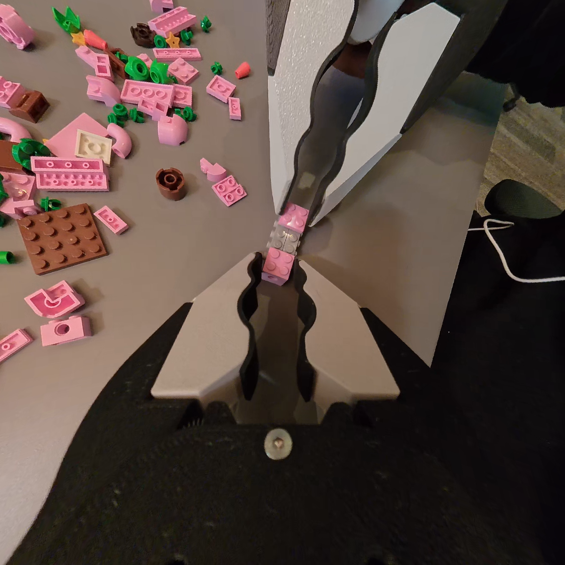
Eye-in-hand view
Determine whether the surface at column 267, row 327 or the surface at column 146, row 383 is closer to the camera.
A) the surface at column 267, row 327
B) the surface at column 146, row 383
B
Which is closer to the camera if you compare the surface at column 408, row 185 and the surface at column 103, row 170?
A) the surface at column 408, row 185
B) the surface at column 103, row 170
B
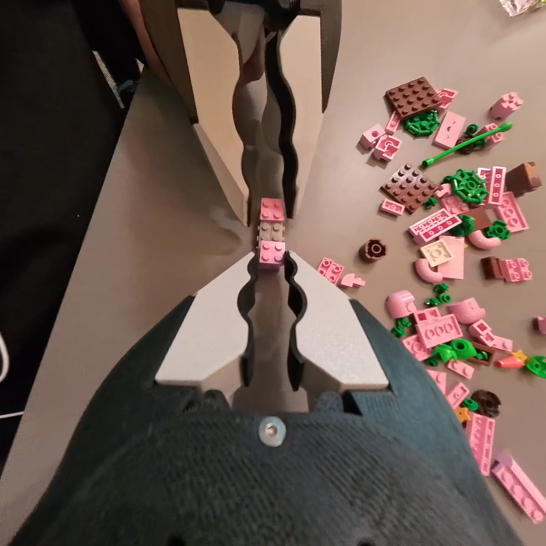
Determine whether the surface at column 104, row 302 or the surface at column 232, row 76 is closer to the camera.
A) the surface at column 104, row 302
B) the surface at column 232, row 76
B
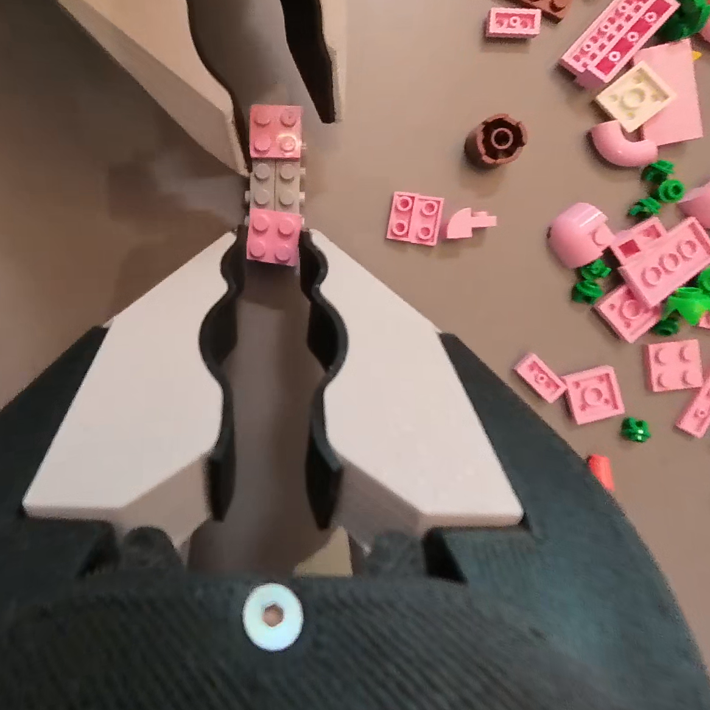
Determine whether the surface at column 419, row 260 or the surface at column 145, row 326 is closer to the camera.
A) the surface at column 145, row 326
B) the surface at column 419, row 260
A
